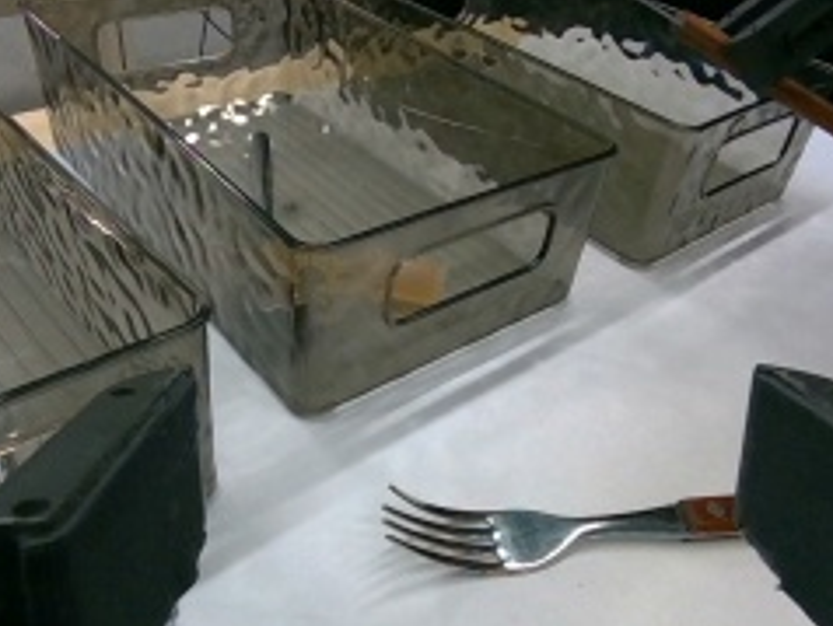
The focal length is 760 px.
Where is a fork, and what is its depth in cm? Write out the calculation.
Position in the image: (512, 540)
Opposite edges: (389, 528), (718, 538)
Size in pixels = √((718 - 389)² + (538 - 528)²) = 329 px
Actual size ≈ 11.1 cm
Depth = focal length × actual size / size in pixels = 760 × 11.1 / 329 = 25.6 cm
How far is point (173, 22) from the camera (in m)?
0.423
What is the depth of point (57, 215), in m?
0.272
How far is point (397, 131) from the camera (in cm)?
41.6
